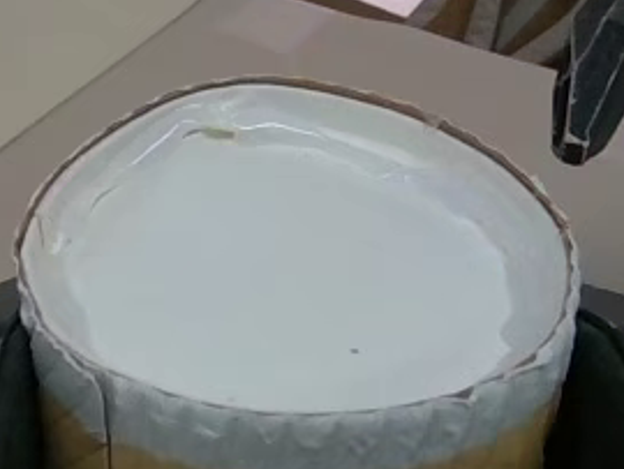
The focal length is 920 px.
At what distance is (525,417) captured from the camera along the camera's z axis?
0.252 ft

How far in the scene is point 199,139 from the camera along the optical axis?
0.10m

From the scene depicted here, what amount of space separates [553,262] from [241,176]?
3.3 centimetres

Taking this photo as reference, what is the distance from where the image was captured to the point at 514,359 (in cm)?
7.5

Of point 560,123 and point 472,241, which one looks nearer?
point 472,241

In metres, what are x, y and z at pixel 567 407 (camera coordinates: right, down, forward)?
(0.023, 0.016, 0.087)

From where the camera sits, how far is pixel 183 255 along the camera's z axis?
0.09 meters

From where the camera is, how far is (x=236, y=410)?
6.6cm

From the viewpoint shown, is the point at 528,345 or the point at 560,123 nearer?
the point at 528,345

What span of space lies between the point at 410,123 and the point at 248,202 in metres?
0.02

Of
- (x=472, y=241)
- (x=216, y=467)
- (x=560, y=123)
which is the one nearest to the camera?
(x=216, y=467)

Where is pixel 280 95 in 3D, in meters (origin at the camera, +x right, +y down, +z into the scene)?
(-0.004, -0.017, 0.110)

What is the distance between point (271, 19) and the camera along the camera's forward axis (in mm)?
663

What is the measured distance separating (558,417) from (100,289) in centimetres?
4.4

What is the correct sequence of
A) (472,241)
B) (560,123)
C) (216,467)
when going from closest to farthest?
(216,467) → (472,241) → (560,123)

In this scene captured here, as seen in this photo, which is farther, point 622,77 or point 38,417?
point 622,77

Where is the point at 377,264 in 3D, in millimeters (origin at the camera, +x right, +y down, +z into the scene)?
(6, 3, 86)

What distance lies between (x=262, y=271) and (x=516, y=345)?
0.02 m

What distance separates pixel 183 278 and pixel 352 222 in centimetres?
2.0

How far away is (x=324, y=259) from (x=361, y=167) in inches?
0.73

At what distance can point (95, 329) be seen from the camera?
0.07 m

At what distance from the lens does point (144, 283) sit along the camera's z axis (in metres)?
0.08

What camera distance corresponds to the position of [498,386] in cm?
7.2
